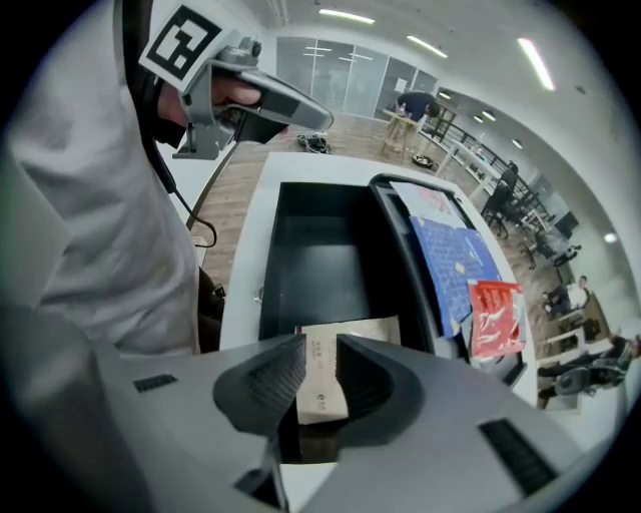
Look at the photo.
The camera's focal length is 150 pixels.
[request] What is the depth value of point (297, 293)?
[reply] 149 millimeters
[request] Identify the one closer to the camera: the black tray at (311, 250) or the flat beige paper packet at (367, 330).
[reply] The flat beige paper packet
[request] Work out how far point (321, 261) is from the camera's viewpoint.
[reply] 170 millimeters
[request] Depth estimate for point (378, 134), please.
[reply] 2792 millimeters
